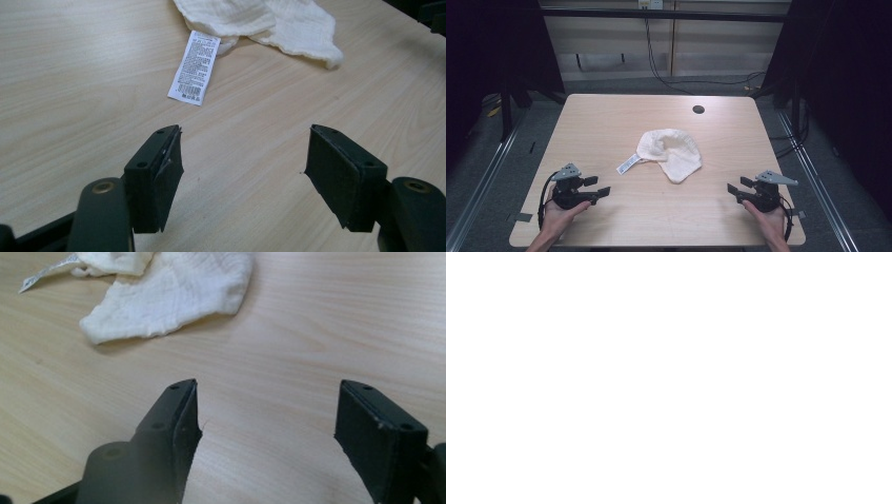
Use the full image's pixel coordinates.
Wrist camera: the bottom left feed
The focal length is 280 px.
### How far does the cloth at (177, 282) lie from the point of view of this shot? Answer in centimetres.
26.4

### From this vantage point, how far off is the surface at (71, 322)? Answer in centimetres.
26.5

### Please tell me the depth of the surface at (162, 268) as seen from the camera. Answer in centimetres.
28.7

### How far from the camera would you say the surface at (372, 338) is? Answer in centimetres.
17.6

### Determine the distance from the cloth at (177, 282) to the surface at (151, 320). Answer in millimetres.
51

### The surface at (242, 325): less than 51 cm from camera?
Yes.

